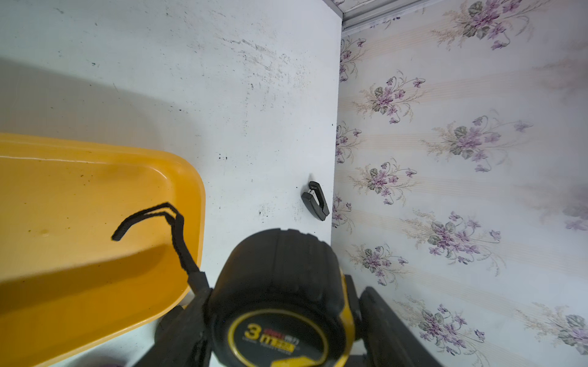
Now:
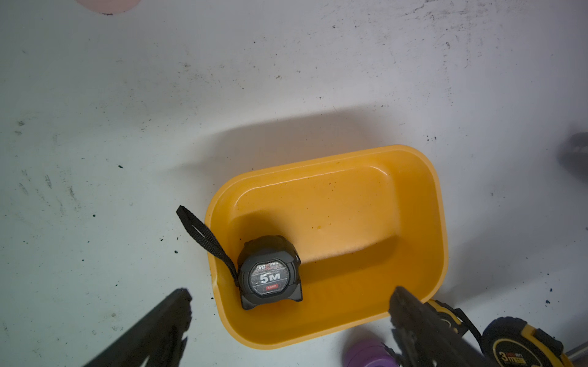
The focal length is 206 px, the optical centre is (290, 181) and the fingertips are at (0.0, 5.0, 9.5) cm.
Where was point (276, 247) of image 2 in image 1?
out of view
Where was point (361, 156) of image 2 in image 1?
[124, 153]
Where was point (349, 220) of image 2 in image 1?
[104, 225]
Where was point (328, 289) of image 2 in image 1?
[41, 316]
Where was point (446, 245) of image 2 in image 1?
[200, 256]
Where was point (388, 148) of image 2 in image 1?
[158, 154]
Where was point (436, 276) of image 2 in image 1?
[184, 288]
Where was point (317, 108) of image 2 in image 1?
[85, 74]
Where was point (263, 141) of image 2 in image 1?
out of view
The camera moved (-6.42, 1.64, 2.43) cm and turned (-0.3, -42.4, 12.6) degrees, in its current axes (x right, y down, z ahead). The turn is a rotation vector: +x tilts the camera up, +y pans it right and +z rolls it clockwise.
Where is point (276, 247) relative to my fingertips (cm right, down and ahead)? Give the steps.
Same point in image 1: out of view, so can't triangulate
Estimated depth ≈ 22.2 cm
Right of the camera ≈ -1.6 cm
Down from the camera ≈ 6.7 cm
From the fingertips = (right, down, depth) - fingertips = (-1.6, 6.7, 22.2) - (0.0, 5.0, 9.5) = (-1.6, 1.7, 12.7) cm
If I closed now, would that point be between the fingertips? no
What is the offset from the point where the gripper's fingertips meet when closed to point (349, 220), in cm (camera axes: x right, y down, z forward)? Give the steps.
Same point in image 1: (104, 225)
Lens distortion: small
Corrected for the turn = (104, 225) rotated by (0.3, 42.4, -12.6) degrees = (300, 228)
Disparity in x = 300 - 349 = -49 px
Pixels from centre = 300 - 290 = 10 px
Depth = (focal length × move right - pixels from centre × move ahead) / disparity = (206 × (-6.42) - 10 × 2.43) / (-49) = (-1322.52 - 24.3) / (-49) = -1346.82 / (-49) = 27.5 cm
Right of the camera ≈ 7.9 cm
Down from the camera ≈ 4.9 cm
From the fingertips = (right, down, depth) - fingertips = (7.9, 4.9, 27.5) - (0.0, 5.0, 9.5) = (7.9, -0.1, 18.0) cm
If I closed now, would that point be between the fingertips? no
